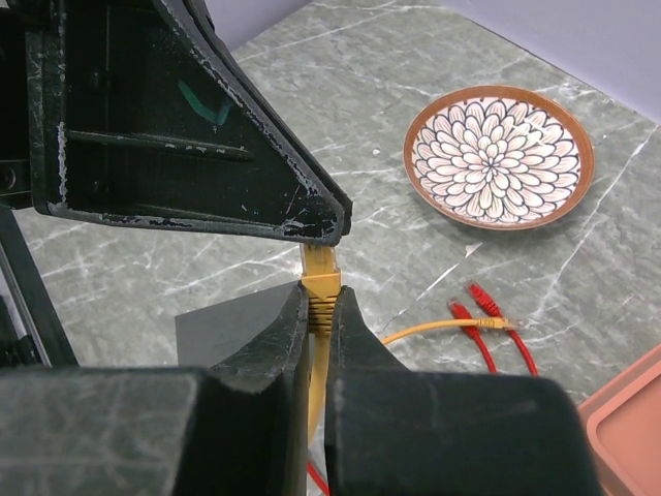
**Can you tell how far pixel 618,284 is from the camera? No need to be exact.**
41 centimeters

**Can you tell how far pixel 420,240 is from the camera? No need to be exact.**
46 centimeters

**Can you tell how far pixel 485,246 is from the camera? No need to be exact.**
45 centimeters

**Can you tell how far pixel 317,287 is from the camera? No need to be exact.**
14 centimeters

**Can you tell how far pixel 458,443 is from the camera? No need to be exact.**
3 centimeters

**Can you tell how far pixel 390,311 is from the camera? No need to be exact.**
43 centimeters

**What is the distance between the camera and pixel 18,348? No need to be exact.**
46 centimeters

